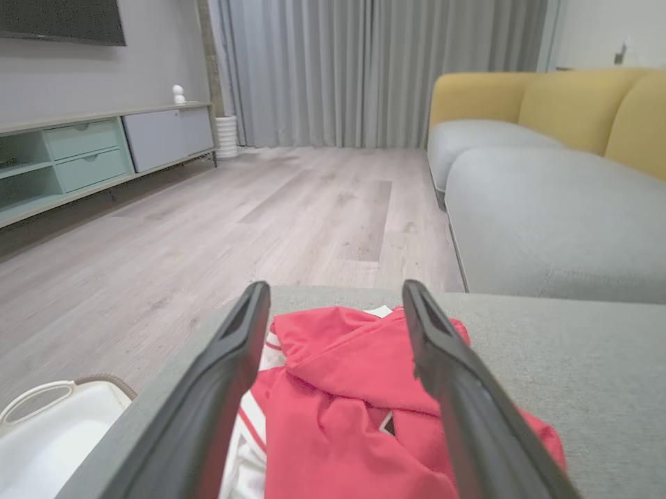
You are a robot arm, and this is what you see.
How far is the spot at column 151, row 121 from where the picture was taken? About 2.02 metres.
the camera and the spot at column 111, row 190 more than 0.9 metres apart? Yes.
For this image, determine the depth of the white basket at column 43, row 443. About 0.52 metres.
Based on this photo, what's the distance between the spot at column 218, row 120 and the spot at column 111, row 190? About 1.13 metres.
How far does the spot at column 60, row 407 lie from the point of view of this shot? About 0.58 metres.
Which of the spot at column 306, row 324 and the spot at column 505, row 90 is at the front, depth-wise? The spot at column 306, row 324.
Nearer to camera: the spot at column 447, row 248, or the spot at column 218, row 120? The spot at column 447, row 248.
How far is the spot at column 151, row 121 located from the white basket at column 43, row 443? About 1.94 metres.
